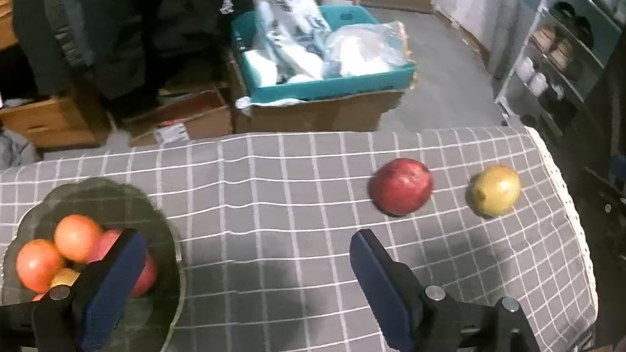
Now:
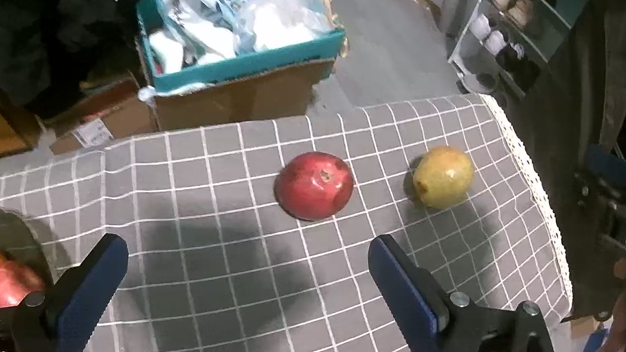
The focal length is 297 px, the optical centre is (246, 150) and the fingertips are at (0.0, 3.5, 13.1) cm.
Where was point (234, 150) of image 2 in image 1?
[336, 153]
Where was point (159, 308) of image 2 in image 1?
[272, 279]
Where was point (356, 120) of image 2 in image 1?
[429, 139]
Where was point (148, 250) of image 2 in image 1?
[265, 229]
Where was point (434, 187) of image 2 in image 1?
[490, 195]
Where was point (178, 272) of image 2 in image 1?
[289, 249]
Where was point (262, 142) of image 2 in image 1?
[358, 149]
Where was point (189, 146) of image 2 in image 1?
[299, 146]
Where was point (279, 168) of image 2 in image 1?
[371, 172]
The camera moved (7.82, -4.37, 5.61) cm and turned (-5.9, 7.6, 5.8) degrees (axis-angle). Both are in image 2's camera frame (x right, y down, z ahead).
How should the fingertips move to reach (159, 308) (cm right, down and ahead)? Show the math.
In image 1: (272, 279)
Lens distortion: too large to triangulate
Estimated depth ≈ 23.3 cm
Right of the camera ≈ -7.9 cm
Down from the camera ≈ 14.3 cm
Offset = (right, down, depth) - fingertips = (-7.9, 14.3, 23.3) - (0.0, 3.5, 13.1) = (-7.9, 10.8, 10.2) cm
Between the fingers? no
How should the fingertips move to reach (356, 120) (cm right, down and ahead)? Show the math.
In image 1: (429, 139)
Lens distortion: too large to triangulate
Estimated depth ≈ 34.7 cm
Right of the camera ≈ 13.5 cm
Down from the camera ≈ -3.7 cm
Offset = (right, down, depth) - fingertips = (13.5, -3.7, 34.7) - (0.0, 3.5, 13.1) = (13.5, -7.2, 21.6) cm
Between the fingers? no
